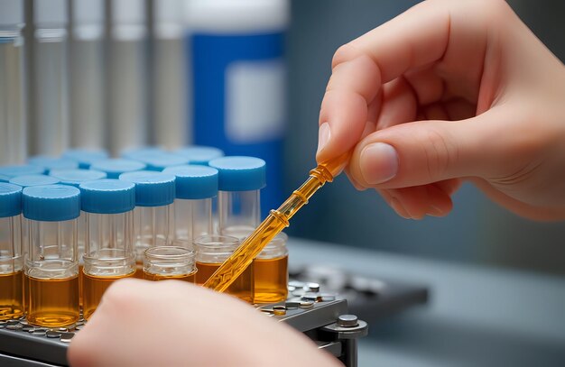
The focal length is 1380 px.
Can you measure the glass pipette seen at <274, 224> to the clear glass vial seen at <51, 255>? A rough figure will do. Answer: ~8 cm.
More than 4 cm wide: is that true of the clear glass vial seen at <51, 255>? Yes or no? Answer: No.
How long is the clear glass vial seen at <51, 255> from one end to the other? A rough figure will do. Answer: ~5 cm.
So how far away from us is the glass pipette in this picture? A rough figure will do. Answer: ~49 cm.
